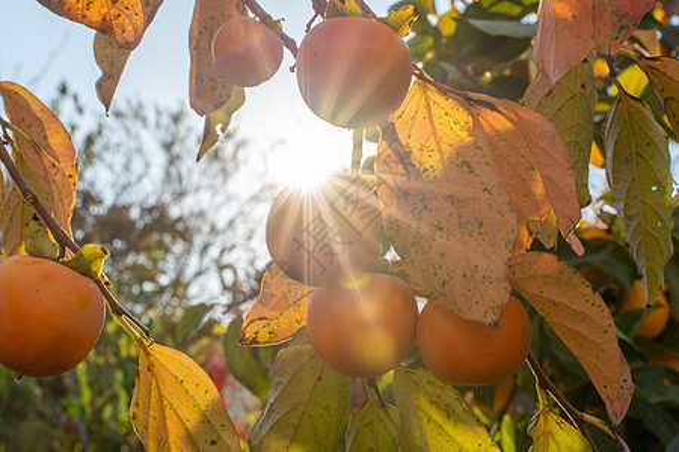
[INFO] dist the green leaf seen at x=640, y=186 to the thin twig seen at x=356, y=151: 0.23 m.
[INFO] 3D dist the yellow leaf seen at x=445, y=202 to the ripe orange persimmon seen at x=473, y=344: 0.09 m.
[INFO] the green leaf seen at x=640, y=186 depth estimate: 0.67 m.
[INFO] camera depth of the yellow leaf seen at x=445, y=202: 0.50 m.
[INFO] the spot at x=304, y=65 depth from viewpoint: 0.52 m.
